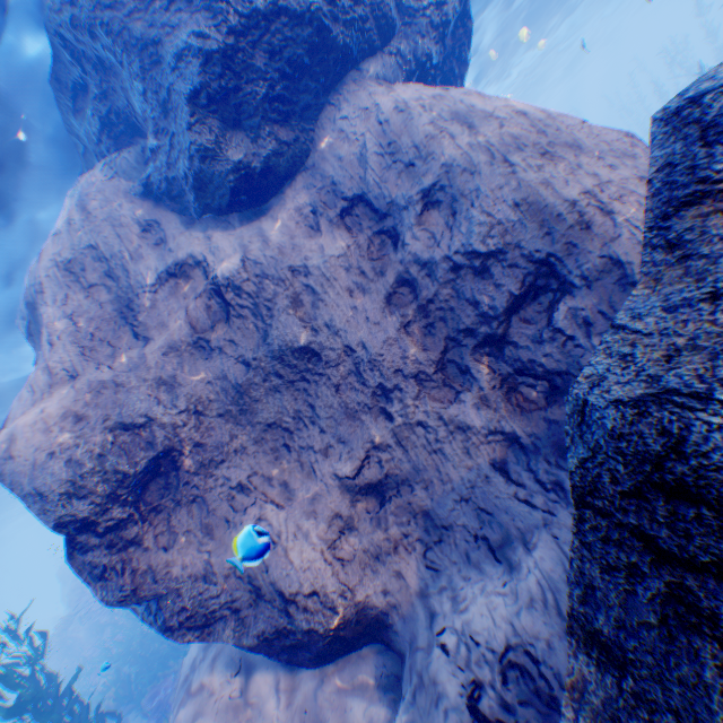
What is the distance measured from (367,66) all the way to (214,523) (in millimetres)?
7268

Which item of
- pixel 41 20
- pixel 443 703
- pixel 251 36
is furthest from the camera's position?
pixel 41 20

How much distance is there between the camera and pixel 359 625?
4180mm

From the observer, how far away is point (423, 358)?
15.6ft

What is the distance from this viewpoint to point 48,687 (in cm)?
803

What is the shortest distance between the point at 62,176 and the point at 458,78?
933 centimetres

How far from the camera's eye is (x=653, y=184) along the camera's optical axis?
2217 millimetres

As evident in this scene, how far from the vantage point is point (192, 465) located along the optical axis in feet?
16.0

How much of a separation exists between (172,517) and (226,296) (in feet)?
9.96

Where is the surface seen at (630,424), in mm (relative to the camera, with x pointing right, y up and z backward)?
(1311, -305, -1759)

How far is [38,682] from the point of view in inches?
316

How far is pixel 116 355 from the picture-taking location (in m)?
5.27

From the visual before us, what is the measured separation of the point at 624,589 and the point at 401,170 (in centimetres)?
518

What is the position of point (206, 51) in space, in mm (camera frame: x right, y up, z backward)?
(-2083, 4158, -4848)

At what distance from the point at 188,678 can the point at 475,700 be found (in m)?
4.37

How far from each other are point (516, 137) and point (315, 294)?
3.31 meters

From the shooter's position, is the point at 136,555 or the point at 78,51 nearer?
the point at 136,555

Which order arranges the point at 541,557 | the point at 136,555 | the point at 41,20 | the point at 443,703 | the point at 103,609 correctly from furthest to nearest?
the point at 103,609 → the point at 41,20 → the point at 136,555 → the point at 541,557 → the point at 443,703

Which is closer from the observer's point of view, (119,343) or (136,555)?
(136,555)

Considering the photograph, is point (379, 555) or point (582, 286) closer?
point (582, 286)

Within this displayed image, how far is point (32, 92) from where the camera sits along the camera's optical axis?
6.75 m

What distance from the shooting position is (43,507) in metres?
4.07

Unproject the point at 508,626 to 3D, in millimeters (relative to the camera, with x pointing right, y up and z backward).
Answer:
(1480, -2659, -3629)
